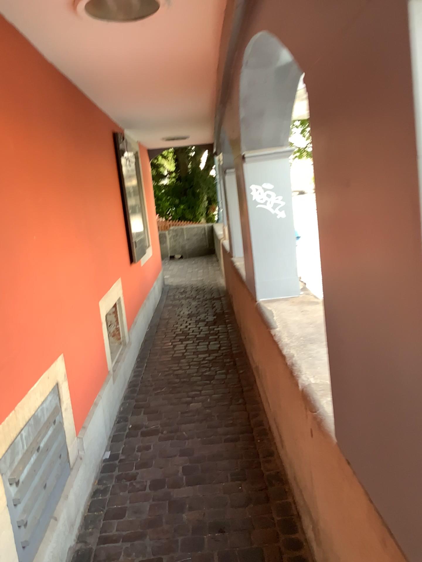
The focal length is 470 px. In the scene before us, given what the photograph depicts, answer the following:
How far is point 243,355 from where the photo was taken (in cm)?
388

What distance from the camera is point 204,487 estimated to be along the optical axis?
2.31 m

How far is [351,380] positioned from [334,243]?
0.31 meters

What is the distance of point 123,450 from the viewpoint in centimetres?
272

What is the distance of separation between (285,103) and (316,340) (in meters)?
1.28

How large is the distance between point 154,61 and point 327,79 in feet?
6.48

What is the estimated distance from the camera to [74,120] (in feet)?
9.66

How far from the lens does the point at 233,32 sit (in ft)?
6.80

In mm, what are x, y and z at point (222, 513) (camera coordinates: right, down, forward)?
(46, 1059, 2113)

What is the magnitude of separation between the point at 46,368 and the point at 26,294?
14.2 inches

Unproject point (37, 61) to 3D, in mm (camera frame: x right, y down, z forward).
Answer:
(-859, -1074, 2305)

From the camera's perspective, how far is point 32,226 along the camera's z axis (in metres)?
1.98

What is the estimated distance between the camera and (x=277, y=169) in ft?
9.34

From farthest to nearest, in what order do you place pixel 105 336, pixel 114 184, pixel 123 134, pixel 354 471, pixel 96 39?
1. pixel 123 134
2. pixel 114 184
3. pixel 105 336
4. pixel 96 39
5. pixel 354 471

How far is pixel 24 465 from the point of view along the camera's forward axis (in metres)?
1.65

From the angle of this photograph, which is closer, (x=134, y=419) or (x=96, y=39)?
(x=96, y=39)

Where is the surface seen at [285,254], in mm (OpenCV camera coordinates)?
(466, -156, 2953)

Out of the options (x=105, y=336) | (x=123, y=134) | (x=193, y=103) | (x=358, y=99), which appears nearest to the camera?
(x=358, y=99)

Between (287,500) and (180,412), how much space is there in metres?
1.11

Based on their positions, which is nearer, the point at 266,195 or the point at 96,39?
the point at 96,39

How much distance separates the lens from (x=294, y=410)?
1.86 m

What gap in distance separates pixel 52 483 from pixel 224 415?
1361mm

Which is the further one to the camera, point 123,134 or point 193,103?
point 123,134
